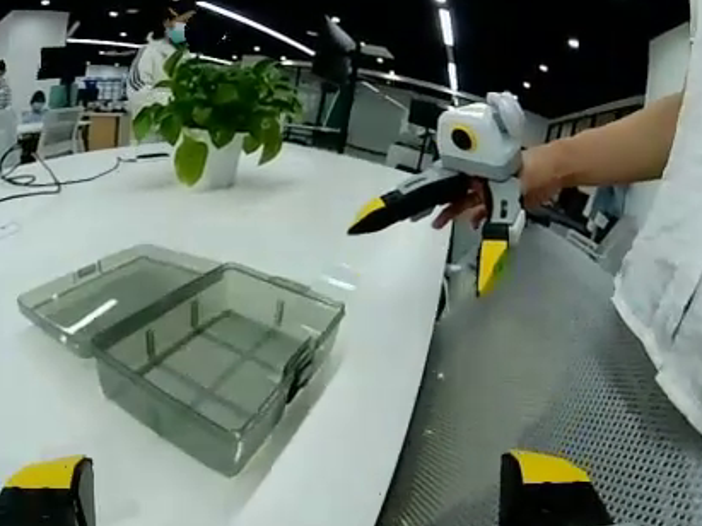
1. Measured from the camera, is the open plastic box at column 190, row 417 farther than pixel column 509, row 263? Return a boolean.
false
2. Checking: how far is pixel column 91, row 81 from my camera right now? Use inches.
I'd estimate 139 inches.
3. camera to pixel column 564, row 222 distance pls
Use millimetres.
Roughly 2616 millimetres.
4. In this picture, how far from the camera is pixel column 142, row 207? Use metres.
About 0.55 metres.
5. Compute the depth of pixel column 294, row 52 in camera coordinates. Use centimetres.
Estimated at 508 centimetres.
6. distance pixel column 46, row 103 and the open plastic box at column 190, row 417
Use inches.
Around 170 inches.
